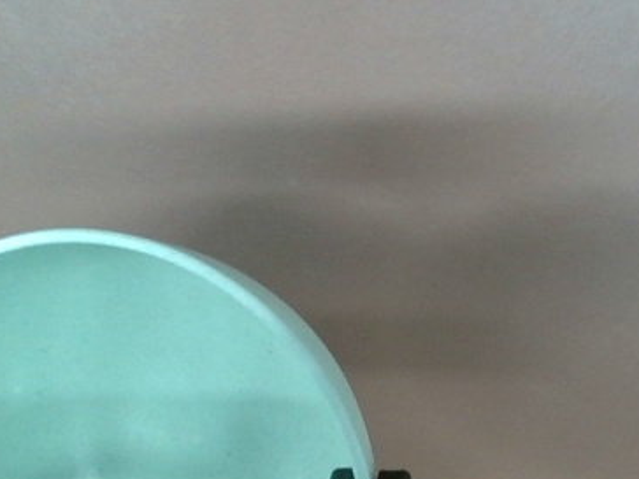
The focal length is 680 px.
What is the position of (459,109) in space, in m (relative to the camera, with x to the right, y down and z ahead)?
(0.059, -0.054, 0.281)

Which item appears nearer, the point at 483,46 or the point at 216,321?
the point at 216,321

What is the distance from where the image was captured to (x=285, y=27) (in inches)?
11.60

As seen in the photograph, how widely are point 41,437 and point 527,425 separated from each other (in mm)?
206

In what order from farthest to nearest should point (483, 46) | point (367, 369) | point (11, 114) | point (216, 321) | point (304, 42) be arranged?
point (11, 114) > point (367, 369) > point (304, 42) > point (483, 46) > point (216, 321)

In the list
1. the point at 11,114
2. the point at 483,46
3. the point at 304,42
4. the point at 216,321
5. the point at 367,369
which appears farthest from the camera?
the point at 11,114

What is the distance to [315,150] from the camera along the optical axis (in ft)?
1.000

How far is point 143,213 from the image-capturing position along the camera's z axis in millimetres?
340

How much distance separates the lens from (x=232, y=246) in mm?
330

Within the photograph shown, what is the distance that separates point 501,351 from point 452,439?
53 mm

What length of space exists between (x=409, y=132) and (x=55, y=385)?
0.168 metres

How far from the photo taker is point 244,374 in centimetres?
19.0

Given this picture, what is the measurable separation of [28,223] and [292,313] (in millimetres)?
241

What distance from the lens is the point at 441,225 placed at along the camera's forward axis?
0.971 feet

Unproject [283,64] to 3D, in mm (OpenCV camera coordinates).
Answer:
(-15, -76, 299)

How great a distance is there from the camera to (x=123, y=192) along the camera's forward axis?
1.115 feet

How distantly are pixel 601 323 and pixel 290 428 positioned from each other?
163 millimetres

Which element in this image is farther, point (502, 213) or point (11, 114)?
point (11, 114)

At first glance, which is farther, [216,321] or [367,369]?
[367,369]

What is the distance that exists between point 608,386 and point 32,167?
29.2cm

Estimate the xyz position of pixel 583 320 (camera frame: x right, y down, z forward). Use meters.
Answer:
(0.116, 0.036, 0.286)

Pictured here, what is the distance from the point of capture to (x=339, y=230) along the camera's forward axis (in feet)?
1.021

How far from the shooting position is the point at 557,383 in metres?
0.297
